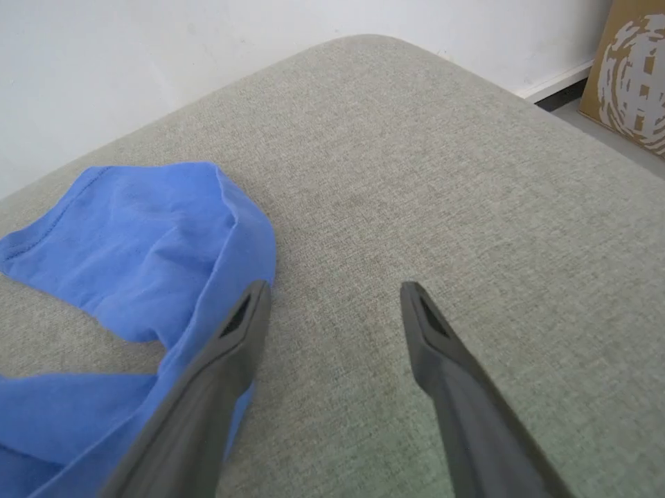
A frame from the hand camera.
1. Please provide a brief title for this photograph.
Robot gripper above a tabletop
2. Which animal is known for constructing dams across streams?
The beaver
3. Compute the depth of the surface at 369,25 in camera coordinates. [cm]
The depth is 45.5 centimeters.
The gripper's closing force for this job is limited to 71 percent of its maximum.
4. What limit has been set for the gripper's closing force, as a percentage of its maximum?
The closing force is limited to 71 percent of its maximum.
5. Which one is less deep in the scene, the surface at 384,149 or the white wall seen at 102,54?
The surface at 384,149, I think.
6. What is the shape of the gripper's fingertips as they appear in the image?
The fingertips appear narrow and tapered, with rounded ends.
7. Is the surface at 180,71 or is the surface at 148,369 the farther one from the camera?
Looks like the surface at 180,71.
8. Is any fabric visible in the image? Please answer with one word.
Yes
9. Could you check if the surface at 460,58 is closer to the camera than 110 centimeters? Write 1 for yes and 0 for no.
1
